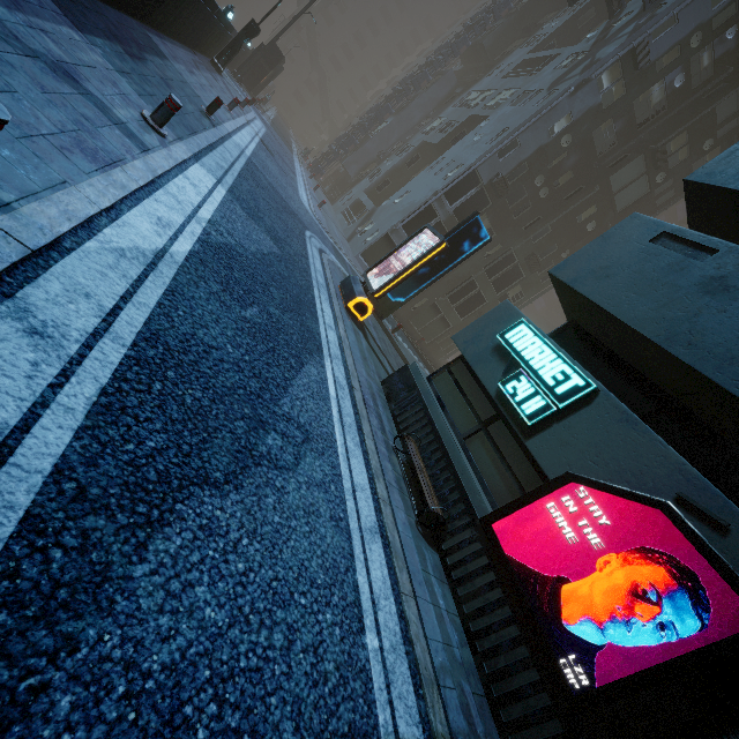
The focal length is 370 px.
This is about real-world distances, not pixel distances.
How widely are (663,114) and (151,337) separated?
31.8m

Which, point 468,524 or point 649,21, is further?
point 649,21

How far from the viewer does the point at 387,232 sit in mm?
22484

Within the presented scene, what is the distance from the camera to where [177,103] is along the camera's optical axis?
6184 mm

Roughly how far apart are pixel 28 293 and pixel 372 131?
124 ft

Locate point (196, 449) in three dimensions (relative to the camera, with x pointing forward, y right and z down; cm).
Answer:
(288, -135, 63)

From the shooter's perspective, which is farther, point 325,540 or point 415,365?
point 415,365

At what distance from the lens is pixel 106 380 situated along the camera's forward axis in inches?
101

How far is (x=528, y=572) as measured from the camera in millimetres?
4875

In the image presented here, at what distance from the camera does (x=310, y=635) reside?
274 centimetres

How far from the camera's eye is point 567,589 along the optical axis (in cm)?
452

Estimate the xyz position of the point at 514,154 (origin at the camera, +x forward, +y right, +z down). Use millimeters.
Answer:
(21047, 8254, -12266)

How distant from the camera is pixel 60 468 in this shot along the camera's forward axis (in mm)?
1991

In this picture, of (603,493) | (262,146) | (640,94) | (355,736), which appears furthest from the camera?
(640,94)

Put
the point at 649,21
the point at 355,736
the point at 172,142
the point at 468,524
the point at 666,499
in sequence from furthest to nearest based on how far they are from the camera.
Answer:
the point at 649,21 > the point at 172,142 > the point at 468,524 > the point at 666,499 > the point at 355,736

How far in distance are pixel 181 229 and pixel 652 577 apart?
7115mm

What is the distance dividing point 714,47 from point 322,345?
30.6 meters

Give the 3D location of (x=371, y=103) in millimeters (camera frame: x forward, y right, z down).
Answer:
(58156, 273, -41891)

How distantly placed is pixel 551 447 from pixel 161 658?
5.44 meters

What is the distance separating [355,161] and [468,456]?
114 ft

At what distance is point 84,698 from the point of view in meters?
1.55

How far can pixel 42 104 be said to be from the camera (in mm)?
3885

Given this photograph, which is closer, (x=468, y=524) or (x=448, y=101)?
(x=468, y=524)
